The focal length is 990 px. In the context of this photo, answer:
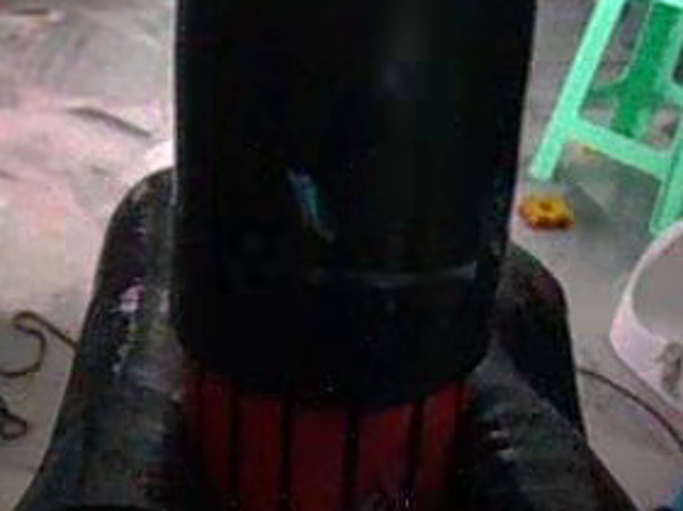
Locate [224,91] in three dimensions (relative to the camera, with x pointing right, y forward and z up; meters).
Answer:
(-0.007, 0.059, 0.010)

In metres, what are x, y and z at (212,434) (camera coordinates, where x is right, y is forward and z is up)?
(-0.009, 0.068, -0.012)

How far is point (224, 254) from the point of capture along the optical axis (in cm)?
6.1

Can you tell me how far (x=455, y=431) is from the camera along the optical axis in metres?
0.071

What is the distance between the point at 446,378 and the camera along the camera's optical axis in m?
0.065

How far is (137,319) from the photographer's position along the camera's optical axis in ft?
0.266

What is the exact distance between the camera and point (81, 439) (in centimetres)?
7.4

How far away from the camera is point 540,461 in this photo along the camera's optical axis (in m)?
0.071

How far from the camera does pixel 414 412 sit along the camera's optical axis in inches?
2.54

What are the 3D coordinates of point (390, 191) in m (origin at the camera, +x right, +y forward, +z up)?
(0.003, 0.060, 0.004)

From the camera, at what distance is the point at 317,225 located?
0.195 ft

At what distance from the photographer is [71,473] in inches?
2.68

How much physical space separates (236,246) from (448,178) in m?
0.013
